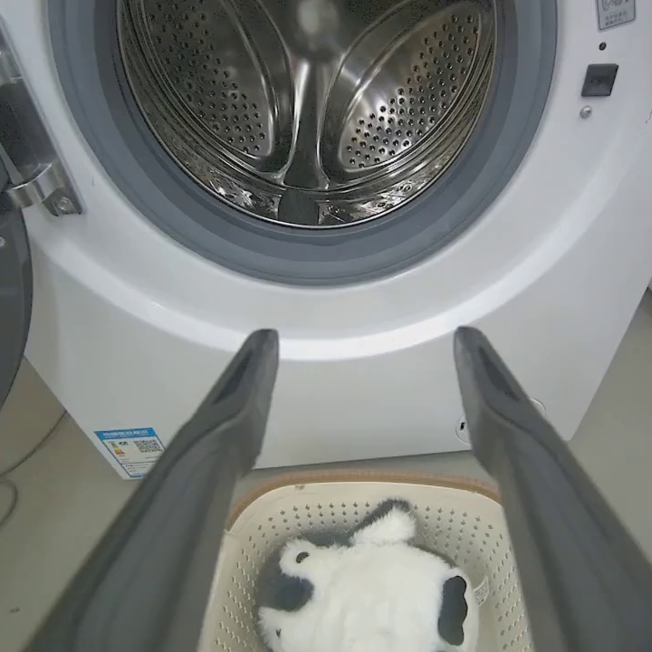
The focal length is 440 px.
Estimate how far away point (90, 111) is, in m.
0.304
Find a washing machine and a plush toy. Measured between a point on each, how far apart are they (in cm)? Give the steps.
Washing machine: pixel (123, 179), depth ≈ 33.8 cm
Plush toy: pixel (361, 594), depth ≈ 39.6 cm
Difference across the image ≈ 40.0 cm
Depth difference = 39.6 − 33.8 = 5.8 cm
Distance = √(difference across the image² + depth difference²) = √(40.0² + 5.8²) = 40.4 cm
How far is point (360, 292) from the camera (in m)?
0.428
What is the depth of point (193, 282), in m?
0.407
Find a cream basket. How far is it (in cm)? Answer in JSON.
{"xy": [309, 501], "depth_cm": 46.3}
